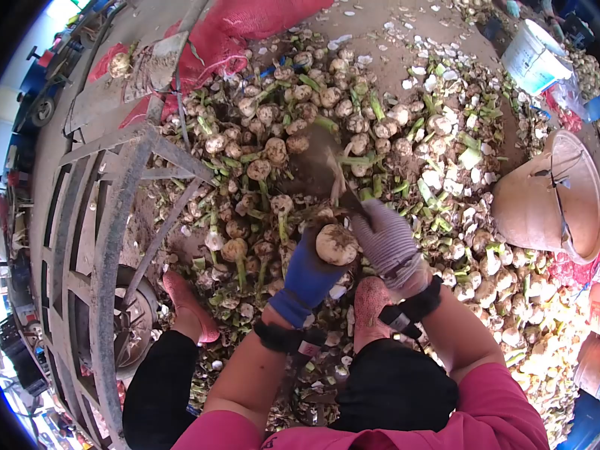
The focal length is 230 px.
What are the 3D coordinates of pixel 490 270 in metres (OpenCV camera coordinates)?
(0.439, 0.101, 0.388)

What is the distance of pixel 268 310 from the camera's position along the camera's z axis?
0.306 meters

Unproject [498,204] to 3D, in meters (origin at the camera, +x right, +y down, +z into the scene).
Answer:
(0.501, -0.058, 0.424)

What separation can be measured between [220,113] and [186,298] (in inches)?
21.35

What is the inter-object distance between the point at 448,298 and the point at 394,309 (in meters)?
0.080

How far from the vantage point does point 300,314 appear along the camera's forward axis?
295 millimetres

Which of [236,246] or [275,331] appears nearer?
[275,331]

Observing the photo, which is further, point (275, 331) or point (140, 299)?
point (140, 299)

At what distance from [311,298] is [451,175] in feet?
1.562

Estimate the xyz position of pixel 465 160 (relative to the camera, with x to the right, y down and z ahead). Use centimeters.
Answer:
(42.3, -17.5, 46.7)

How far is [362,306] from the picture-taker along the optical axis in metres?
0.487

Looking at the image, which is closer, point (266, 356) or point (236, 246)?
point (266, 356)

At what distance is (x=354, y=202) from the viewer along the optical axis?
1.005 ft

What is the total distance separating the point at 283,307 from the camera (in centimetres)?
29.6

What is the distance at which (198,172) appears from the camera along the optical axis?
0.478 meters

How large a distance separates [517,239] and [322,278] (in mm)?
500

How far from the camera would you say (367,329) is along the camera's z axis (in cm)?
46.6

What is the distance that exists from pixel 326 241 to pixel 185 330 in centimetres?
41.6

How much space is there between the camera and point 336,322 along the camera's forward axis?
518mm

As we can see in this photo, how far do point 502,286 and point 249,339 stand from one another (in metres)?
0.545

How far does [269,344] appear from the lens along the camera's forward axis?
28.4cm
